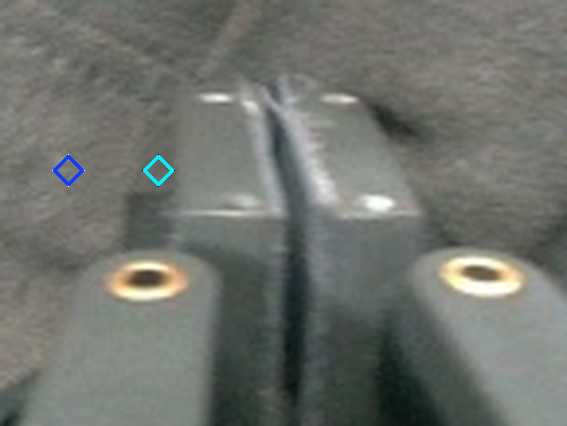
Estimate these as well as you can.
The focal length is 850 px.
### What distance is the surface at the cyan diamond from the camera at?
approximately 11.7 centimeters

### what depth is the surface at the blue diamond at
approximately 11.8 centimeters

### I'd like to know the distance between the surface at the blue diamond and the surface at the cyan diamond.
approximately 1.3 centimeters

